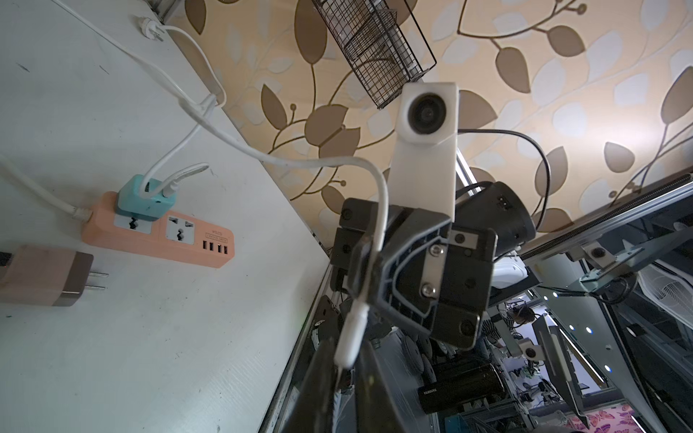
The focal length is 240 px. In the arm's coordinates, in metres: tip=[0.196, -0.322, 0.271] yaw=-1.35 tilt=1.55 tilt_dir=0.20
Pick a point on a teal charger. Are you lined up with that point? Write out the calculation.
Teal charger: at (144, 203)
Spot straight below the gripper: below the picture
Offset right in the picture ≈ -0.113 m
Offset up in the picture ≈ 0.169 m
Picture right, in the arm's axes = (cos(yaw), sin(yaw)) = (cos(-1.35), sin(-1.35)) = (0.219, -0.976)
Picture up, in the arm's axes = (-sin(yaw), cos(yaw)) = (0.976, 0.219)
Move = offset right · picture right + offset up · picture up = -0.113 · (0.219, -0.976) + 0.169 · (0.976, 0.219) = (0.140, 0.147) m
Target = tip + move = (0.196, -0.322) + (0.140, 0.147) = (0.336, -0.175) m
Length of the move = √(0.140² + 0.147²) = 0.203 m
Lined up (within 0.02 m)? 0.203 ≥ 0.02, so no
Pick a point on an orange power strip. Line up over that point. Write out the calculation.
Orange power strip: at (158, 240)
Spot straight below the gripper: below the picture
Offset right in the picture ≈ -0.080 m
Offset up in the picture ≈ 0.175 m
Picture right, in the arm's axes = (cos(yaw), sin(yaw)) = (cos(-1.35), sin(-1.35)) = (0.219, -0.976)
Picture up, in the arm's axes = (-sin(yaw), cos(yaw)) = (0.976, 0.219)
Move = offset right · picture right + offset up · picture up = -0.080 · (0.219, -0.976) + 0.175 · (0.976, 0.219) = (0.153, 0.116) m
Target = tip + move = (0.196, -0.322) + (0.153, 0.116) = (0.349, -0.206) m
Length of the move = √(0.153² + 0.116²) = 0.192 m
Already lined up (within 0.02 m)? 0.192 ≥ 0.02, so no
